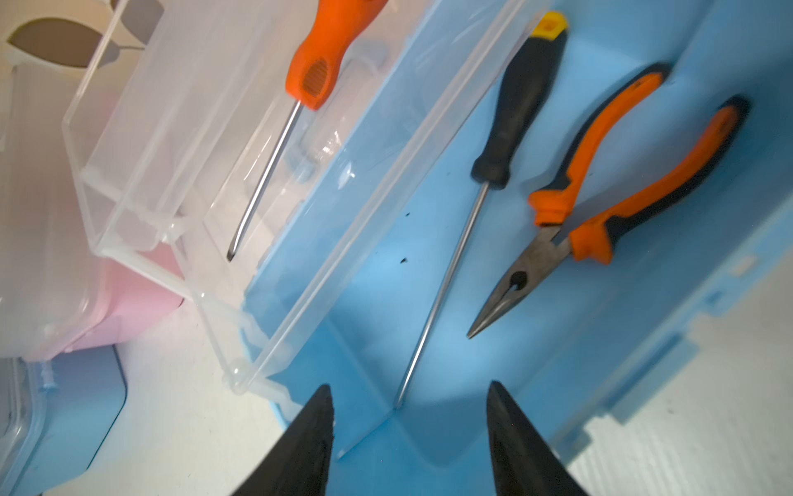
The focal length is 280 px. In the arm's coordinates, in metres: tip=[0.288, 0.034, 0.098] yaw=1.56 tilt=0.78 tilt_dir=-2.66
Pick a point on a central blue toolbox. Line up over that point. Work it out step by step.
Central blue toolbox: at (552, 357)
Where the gripper would land: (459, 360)
Gap right in the image ≈ 0.051 m
Gap up in the image ≈ 0.006 m
Image right, in the arm's axes = (cos(yaw), sin(yaw)) = (cos(1.56), sin(1.56)) = (0.011, 1.000)
Image up, in the arm's axes = (-sin(yaw), cos(yaw)) = (-1.000, 0.011)
Move = gap right × image right + gap up × image up = 0.051 × (0.011, 1.000) + 0.006 × (-1.000, 0.011) = (-0.005, 0.051) m
New position = tip + move = (0.288, 0.034) + (-0.005, 0.051) = (0.283, 0.085) m
Length of the move = √((-0.005)² + 0.051²) = 0.051 m
Lined up before the move (within 0.02 m)? 0.051 ≥ 0.02, so no
